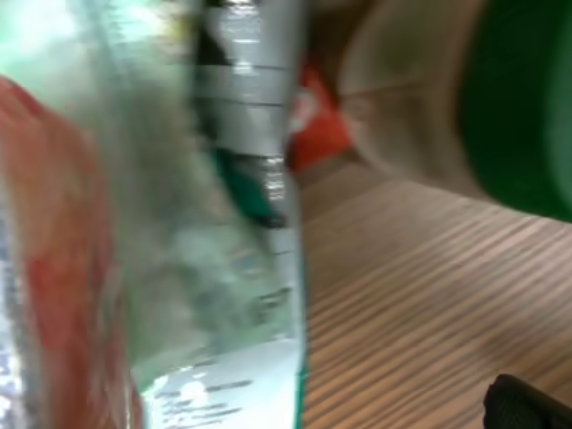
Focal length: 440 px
1. Is the green-lidded jar at (518,101) at a distance of less than 4 inches from the tips of the gripper fingers?
1: Yes
2: No
1
